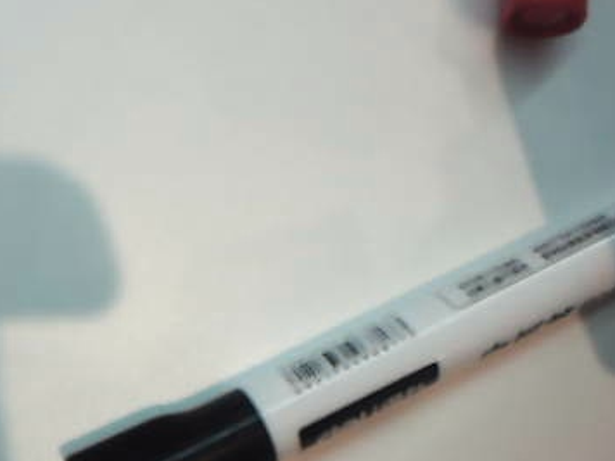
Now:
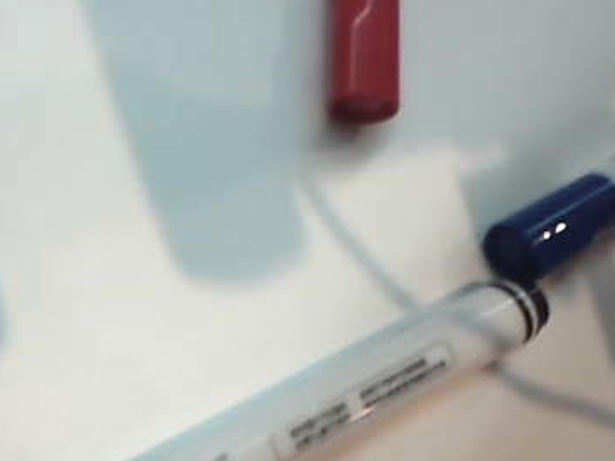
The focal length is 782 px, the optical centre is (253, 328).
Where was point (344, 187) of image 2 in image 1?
[516, 97]
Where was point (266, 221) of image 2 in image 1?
[429, 133]
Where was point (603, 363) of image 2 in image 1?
out of view
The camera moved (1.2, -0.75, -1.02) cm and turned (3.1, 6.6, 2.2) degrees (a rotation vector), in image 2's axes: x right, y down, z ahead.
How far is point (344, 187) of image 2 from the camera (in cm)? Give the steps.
Same point in image 1: (516, 97)
Lens distortion: small
Without the rotation = (516, 97) rotated by (-3.1, -6.6, -2.2) degrees = (408, 141)
Disparity in x = 408 - 344 = 64 px
Pixels from centre = 408 - 253 = 155 px
Depth = (focal length · move right - pixels from centre · move ahead) / disparity = (782 · 1.2 - 155 · (-1.02)) / 64 = (938.4 - (-158.1)) / 64 = 1096.5 / 64 = 17.1 cm
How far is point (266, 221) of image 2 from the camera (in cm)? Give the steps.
Same point in image 1: (429, 133)
Lens distortion: small
Without the rotation = (429, 133) rotated by (-3.1, -6.6, -2.2) degrees = (328, 176)
Disparity in x = 328 - 266 = 62 px
Pixels from centre = 328 - 253 = 75 px
Depth = (focal length · move right - pixels from centre · move ahead) / disparity = (782 · 1.2 - 75 · (-1.02)) / 62 = (938.4 - (-76.5)) / 62 = 1014.9 / 62 = 16.4 cm
